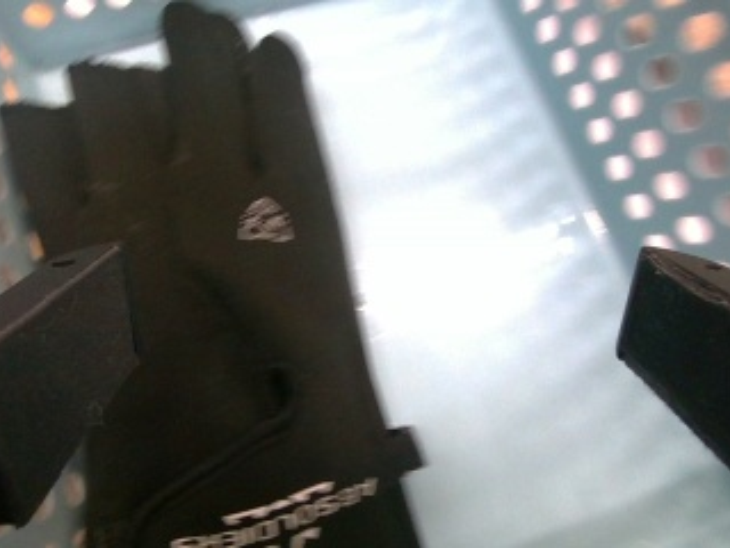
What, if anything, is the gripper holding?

Nothing; its jaws are open.

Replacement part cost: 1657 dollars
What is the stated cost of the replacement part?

The replacement part costs 1657 dollars.

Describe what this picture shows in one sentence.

A black glove lies in a light blue plastic basket with holes in its sides, seen between the two dark jaws of a gripper.

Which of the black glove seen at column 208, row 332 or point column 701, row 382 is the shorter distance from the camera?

Point column 701, row 382.

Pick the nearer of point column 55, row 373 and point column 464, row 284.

Point column 55, row 373.

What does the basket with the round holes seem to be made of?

It seems to be made of plastic.

